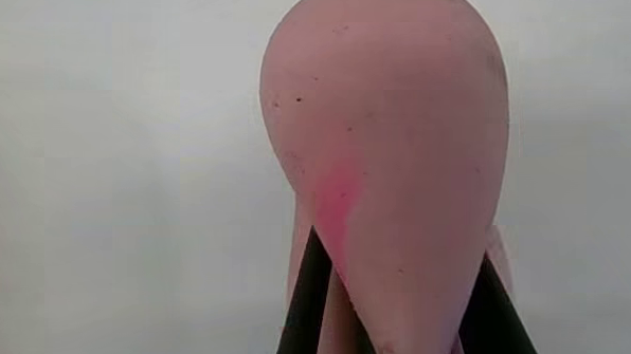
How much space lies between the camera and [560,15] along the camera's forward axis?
21.1 cm

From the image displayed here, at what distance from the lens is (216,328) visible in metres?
0.223

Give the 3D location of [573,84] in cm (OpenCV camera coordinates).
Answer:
(8.0, -2.9, 21.2)

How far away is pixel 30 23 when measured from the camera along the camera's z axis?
22.1 cm

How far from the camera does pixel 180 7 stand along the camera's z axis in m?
0.218

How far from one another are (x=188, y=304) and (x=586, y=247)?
0.422 feet

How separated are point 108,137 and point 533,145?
135mm

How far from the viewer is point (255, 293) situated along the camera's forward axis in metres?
0.221

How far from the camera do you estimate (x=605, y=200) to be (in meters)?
0.213

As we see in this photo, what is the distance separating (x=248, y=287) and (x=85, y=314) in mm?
56

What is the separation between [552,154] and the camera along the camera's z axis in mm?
213

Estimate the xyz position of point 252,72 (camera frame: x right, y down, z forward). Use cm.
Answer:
(-2.0, -3.3, 21.7)

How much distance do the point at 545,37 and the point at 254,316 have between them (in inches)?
5.01

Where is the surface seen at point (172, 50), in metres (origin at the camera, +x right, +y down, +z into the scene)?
(-0.045, -0.040, 0.219)

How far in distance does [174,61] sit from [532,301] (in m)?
0.137

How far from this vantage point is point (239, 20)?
0.711 feet

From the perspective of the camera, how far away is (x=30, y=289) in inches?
8.91
